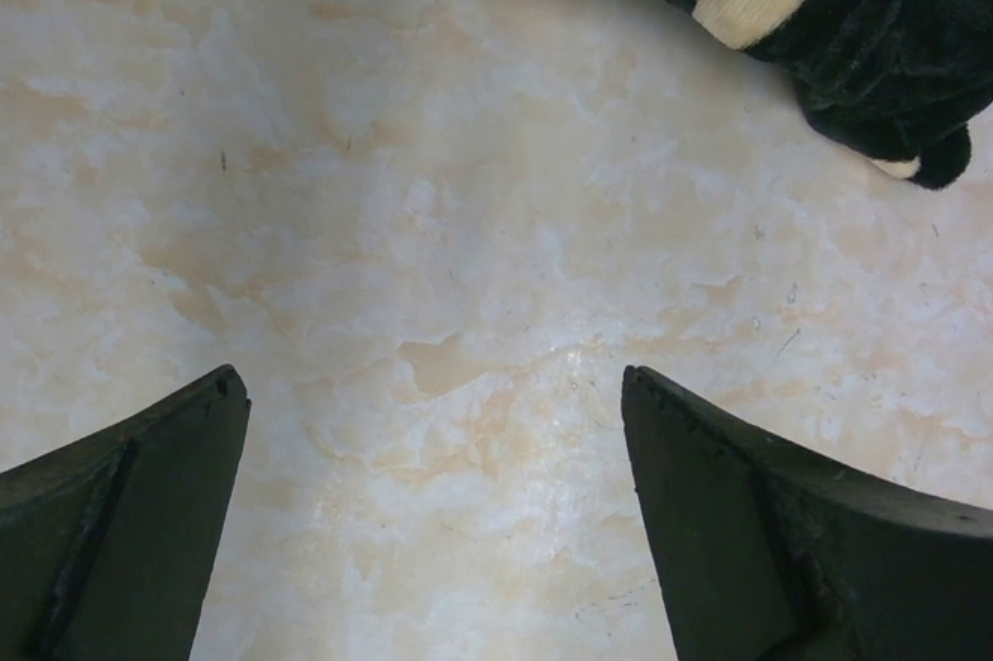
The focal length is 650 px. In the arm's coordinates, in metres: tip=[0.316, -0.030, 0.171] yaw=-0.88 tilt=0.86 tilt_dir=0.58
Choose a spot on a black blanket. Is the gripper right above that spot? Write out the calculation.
Black blanket: at (866, 45)
Spot straight below the gripper: (390, 337)
Gap right in the image ≈ 0.176 m
Gap up in the image ≈ 0.116 m
Image right, in the arm's axes = (cos(yaw), sin(yaw)) = (cos(-0.88), sin(-0.88)) = (0.637, -0.771)
Image up, in the arm's axes = (-sin(yaw), cos(yaw)) = (0.771, 0.637)
Move = gap right · image right + gap up · image up = 0.176 · (0.637, -0.771) + 0.116 · (0.771, 0.637) = (0.202, -0.062) m
Target = tip + move = (0.316, -0.030) + (0.202, -0.062) = (0.518, -0.092) m
Distance to move = √(0.202² + (-0.062)²) = 0.211 m
Lined up (within 0.02 m)? 0.211 ≥ 0.02, so no
